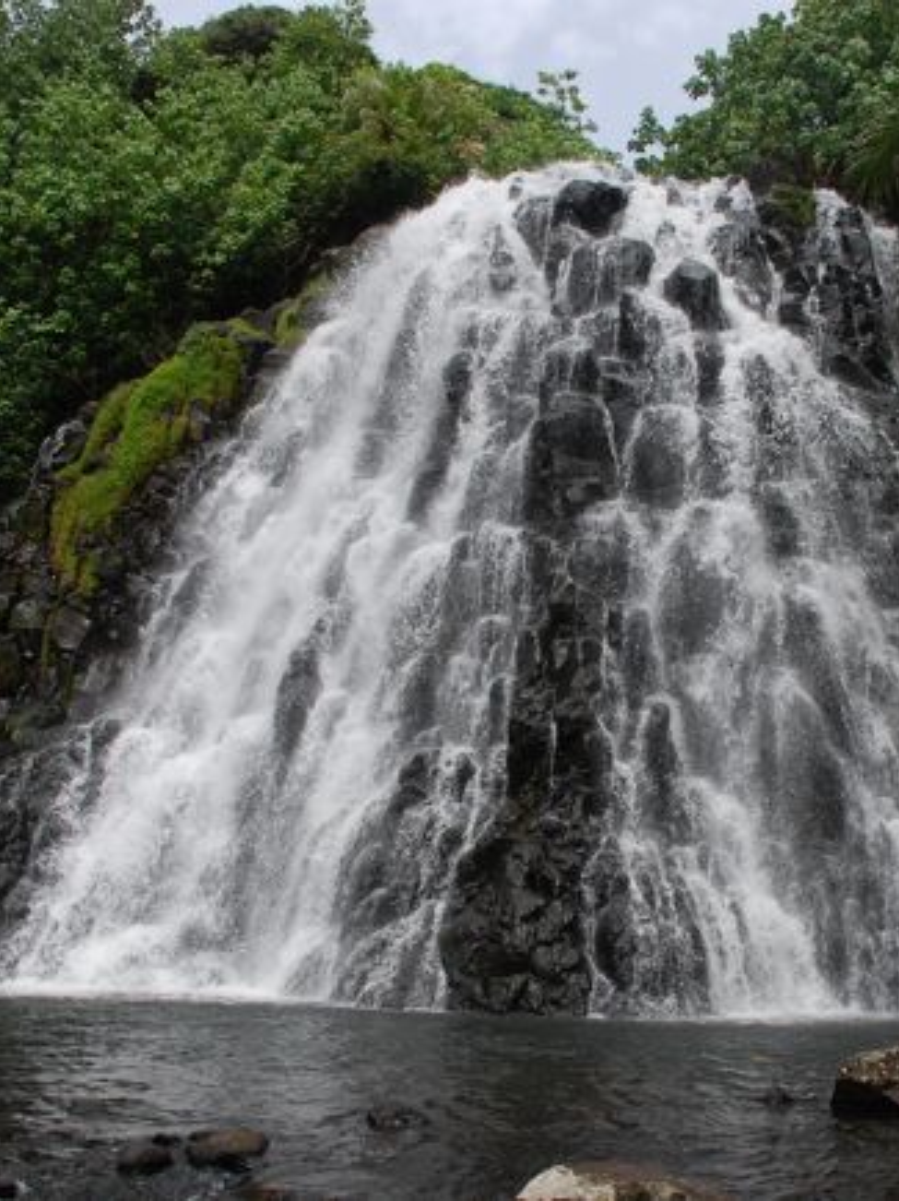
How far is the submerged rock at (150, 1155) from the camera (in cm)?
710.9
